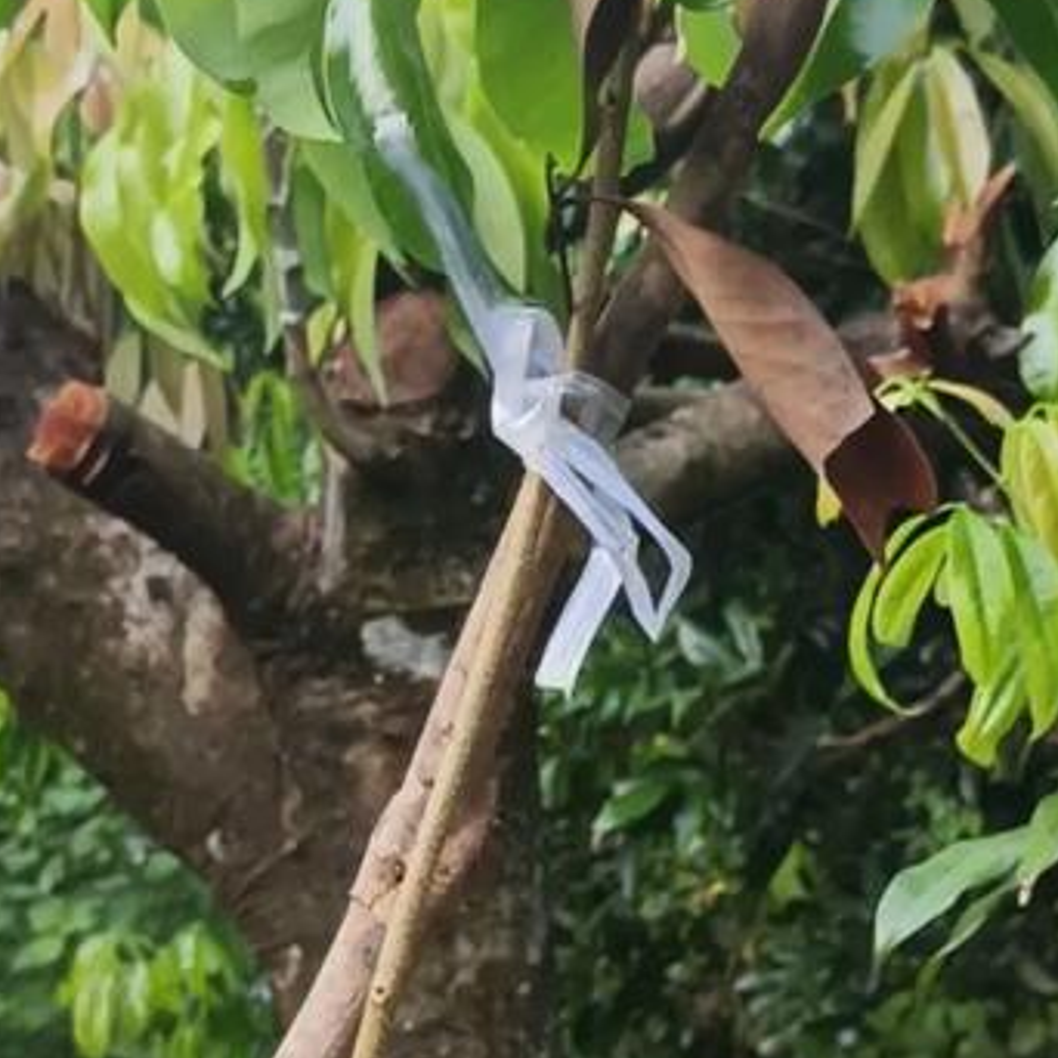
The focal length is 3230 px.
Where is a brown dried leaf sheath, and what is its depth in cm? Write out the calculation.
Pixel: (799, 378)
Opposite edges: (663, 205), (911, 515)
Size in pixels = √((911 - 663)² + (515 - 205)²) = 397 px
Real size ≈ 7.9 cm
Distance = focal length · real size / size in pixels = 3230 · 7.9 / 397 = 64.3 cm
